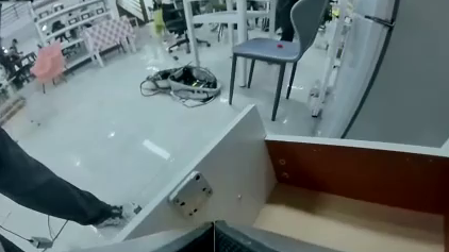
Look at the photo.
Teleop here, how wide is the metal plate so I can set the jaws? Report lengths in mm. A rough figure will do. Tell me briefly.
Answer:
The true width of the metal plate is 42 millimetres.
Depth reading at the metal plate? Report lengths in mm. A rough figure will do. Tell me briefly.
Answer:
The z-distance from the camera to the metal plate is 151 millimetres.
